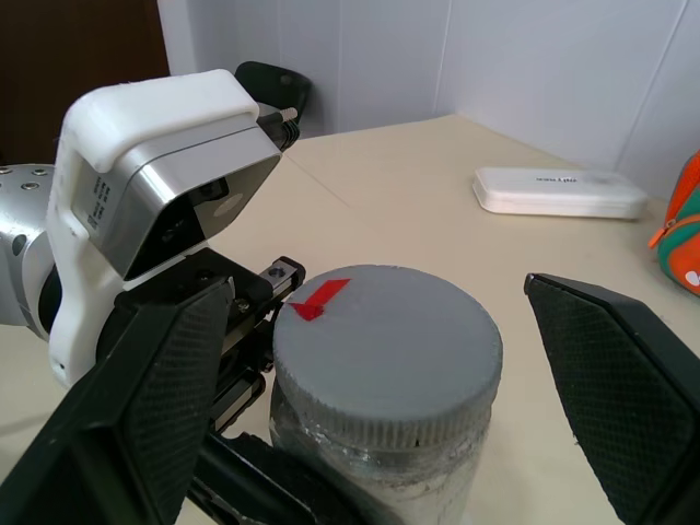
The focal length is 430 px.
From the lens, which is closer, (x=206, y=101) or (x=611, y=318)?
(x=611, y=318)

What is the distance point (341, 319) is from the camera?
0.345 feet

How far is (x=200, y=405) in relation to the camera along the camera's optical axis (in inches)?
3.23

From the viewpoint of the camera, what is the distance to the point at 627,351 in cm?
6.8

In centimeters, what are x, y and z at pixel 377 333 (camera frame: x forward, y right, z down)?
(10.1, 0.8, 1.7)

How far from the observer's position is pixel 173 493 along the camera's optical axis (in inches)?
2.74

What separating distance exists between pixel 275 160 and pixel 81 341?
0.08 meters

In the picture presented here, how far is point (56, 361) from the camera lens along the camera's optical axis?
13.4 centimetres

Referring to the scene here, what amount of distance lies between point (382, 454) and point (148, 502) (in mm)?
45

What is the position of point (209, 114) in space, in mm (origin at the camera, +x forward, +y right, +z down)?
(107, -34, -37)

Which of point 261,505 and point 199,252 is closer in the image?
point 261,505

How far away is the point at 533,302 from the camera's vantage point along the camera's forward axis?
0.10 metres

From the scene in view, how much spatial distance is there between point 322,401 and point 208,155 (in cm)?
6.3

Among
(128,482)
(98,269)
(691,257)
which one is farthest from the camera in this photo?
(691,257)

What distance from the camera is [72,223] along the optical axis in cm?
11.6

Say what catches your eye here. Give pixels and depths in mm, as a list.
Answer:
- lid (388, 350): 97 mm

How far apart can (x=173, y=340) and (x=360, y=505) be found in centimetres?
6.2

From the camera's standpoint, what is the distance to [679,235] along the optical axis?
1.388 ft
